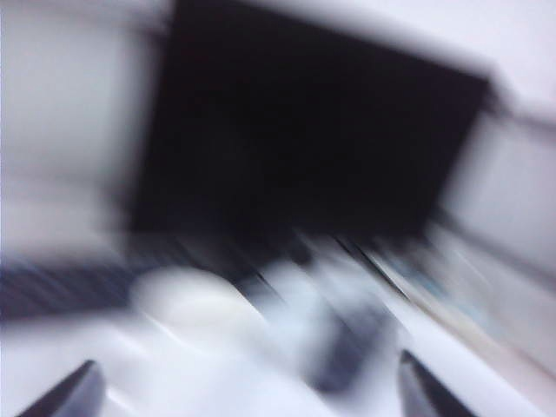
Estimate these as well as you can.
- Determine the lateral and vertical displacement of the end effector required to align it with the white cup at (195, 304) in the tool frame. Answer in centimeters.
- Move 7 centimeters left and 16 centimeters down.
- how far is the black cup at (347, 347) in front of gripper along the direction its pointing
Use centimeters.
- 24 centimeters more.
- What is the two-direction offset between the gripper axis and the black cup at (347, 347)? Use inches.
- Move 3 inches right and 10 inches down.
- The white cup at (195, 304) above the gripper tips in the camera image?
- Yes.
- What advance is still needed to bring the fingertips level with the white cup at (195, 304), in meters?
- Around 0.20 meters forward.
